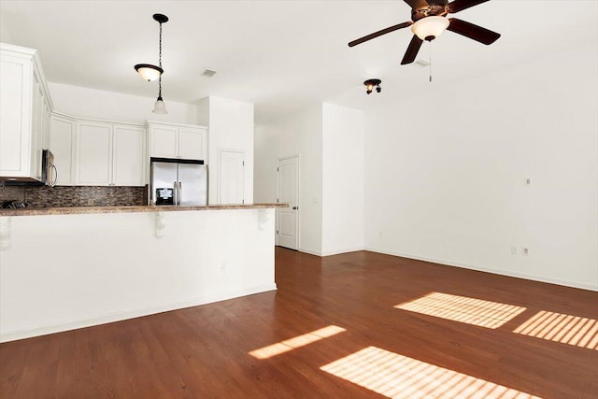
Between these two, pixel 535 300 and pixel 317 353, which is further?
pixel 535 300

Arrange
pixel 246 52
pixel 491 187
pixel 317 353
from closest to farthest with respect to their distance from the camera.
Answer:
1. pixel 317 353
2. pixel 246 52
3. pixel 491 187

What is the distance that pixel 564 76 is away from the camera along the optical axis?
175 inches

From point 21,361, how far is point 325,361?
225 cm

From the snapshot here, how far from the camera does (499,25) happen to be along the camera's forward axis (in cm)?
362

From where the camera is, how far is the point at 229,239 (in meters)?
3.84

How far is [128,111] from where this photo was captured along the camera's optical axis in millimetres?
5926

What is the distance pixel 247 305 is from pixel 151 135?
361cm

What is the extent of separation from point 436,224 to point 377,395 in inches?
178

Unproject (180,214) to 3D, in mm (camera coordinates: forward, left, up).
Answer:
(3514, 1295, -164)

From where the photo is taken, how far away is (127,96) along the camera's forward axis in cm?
593

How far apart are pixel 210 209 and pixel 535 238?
4610 mm

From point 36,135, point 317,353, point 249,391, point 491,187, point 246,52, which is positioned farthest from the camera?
point 491,187

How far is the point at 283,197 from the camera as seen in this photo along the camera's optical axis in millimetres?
7773

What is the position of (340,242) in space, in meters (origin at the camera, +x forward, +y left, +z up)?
(6.92, -0.90, -0.93)

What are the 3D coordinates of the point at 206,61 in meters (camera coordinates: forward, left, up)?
(4.55, 1.32, 1.96)

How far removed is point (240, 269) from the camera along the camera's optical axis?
3918 millimetres

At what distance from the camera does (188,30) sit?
369 cm

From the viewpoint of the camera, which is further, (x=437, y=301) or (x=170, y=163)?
(x=170, y=163)

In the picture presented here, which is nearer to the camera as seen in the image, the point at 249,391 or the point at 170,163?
the point at 249,391

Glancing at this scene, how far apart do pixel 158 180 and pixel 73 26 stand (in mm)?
2435

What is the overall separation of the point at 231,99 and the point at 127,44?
2471 mm

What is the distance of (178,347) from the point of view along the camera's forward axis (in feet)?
8.49
